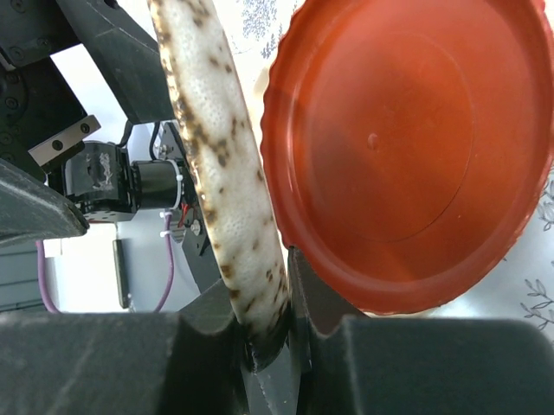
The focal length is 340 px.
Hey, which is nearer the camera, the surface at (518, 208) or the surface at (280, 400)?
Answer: The surface at (518, 208).
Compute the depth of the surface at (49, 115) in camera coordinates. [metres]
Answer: 0.188 metres.
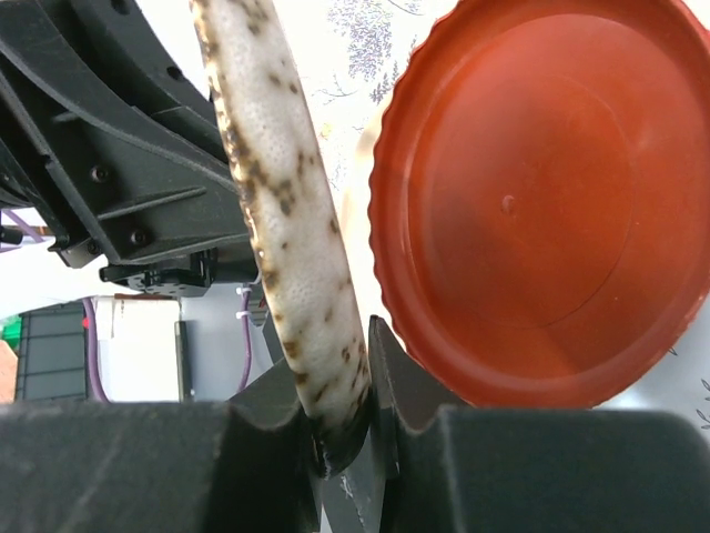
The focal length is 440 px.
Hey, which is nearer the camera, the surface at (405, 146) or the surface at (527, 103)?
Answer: The surface at (527, 103).
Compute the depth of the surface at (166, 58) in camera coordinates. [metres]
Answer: 0.185 metres.
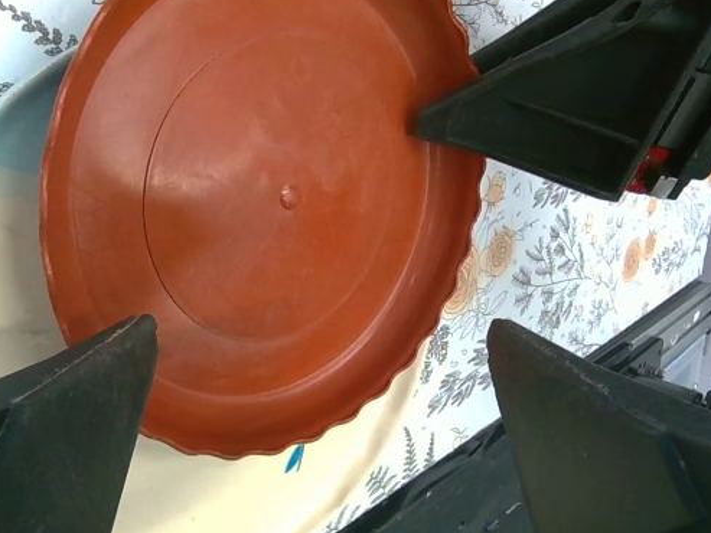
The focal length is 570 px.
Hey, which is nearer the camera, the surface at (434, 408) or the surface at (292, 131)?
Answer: The surface at (292, 131).
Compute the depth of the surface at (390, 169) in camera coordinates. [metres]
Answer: 0.226 metres.
